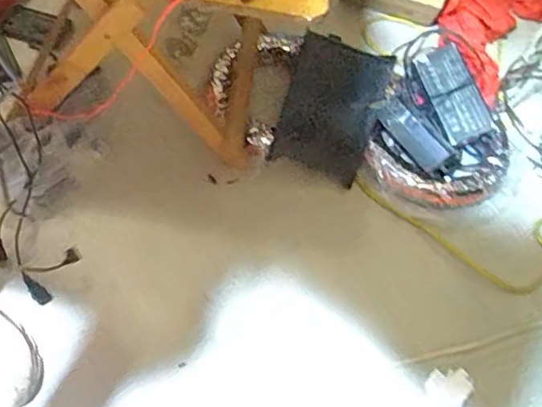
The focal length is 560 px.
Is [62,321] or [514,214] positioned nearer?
[62,321]

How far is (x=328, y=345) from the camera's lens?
1090 millimetres

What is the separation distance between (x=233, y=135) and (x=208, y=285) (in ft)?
1.064

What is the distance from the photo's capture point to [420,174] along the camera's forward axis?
1.205 metres

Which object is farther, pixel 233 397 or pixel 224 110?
pixel 224 110

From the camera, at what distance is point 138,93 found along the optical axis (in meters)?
1.205

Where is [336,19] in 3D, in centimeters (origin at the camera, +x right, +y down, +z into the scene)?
(16.9, -48.1, 145.6)

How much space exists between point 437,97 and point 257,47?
0.426 meters

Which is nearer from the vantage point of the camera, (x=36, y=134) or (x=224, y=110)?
(x=36, y=134)

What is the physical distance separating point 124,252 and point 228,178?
268mm

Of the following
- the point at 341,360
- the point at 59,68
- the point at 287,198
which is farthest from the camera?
the point at 287,198

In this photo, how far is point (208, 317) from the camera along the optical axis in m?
1.096

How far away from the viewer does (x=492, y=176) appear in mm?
1204

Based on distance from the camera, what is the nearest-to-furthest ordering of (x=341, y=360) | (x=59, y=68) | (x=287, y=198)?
(x=59, y=68) < (x=341, y=360) < (x=287, y=198)

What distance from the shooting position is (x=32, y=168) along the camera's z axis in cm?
103.2

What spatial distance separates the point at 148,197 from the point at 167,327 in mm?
272

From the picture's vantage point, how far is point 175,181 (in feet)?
3.890

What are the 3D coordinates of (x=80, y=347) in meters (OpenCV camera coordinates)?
(-0.341, 0.257, 1.003)

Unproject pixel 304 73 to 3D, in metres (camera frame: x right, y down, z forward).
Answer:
(0.076, -0.305, 1.307)

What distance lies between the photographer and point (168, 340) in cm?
105.4

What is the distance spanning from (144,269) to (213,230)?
0.532 feet

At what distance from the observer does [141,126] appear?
3.916 feet

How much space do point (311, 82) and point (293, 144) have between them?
15.1 cm
